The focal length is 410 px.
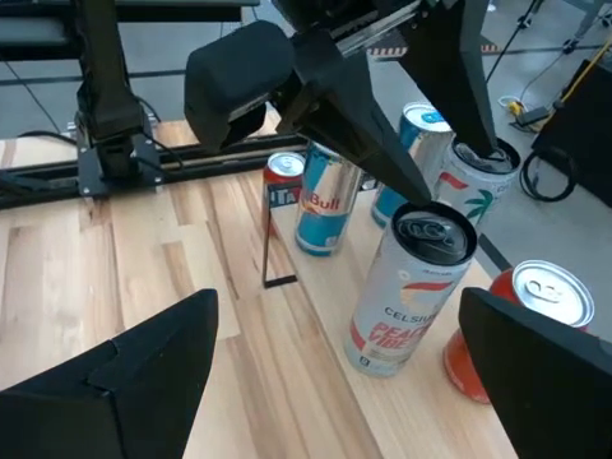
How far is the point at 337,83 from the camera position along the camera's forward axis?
166 mm

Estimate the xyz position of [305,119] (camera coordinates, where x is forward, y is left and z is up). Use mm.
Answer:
(189, 0, 50)

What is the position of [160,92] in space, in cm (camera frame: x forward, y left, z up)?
(237.5, 84.3, 79.1)

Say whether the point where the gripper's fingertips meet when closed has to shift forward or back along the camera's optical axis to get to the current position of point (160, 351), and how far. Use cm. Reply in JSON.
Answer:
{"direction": "back", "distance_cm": 3.8}

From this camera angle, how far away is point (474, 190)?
315mm

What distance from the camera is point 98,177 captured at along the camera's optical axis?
64.5 cm

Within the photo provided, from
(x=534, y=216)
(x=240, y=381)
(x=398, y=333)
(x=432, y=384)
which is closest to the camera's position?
(x=398, y=333)

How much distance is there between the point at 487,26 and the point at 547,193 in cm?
228.4

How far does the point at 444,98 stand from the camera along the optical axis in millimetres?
217

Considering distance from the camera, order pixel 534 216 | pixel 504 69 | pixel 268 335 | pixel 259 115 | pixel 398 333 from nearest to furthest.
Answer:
pixel 259 115 → pixel 398 333 → pixel 268 335 → pixel 534 216 → pixel 504 69

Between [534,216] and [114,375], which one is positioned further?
[534,216]

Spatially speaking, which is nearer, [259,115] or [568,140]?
[259,115]

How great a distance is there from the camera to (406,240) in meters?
0.247

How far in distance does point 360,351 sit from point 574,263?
1942 mm

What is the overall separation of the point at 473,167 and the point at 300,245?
190mm

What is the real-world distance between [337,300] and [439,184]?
143 mm

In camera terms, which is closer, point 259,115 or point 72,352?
point 259,115

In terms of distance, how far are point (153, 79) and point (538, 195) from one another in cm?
226.8

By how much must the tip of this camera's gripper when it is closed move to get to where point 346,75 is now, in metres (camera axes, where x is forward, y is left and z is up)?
(0.058, -0.006, 0.081)

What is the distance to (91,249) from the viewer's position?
58.1 cm

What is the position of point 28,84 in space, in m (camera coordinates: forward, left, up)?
(2.236, 1.518, 0.792)

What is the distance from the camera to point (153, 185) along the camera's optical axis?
0.661 m

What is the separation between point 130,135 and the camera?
0.609m

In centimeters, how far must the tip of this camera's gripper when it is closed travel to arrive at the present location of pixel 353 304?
29.3

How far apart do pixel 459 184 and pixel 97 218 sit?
530 mm

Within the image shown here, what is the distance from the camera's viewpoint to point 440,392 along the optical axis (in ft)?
1.130

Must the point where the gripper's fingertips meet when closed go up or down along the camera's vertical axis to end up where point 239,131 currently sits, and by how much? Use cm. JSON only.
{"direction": "up", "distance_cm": 6.6}
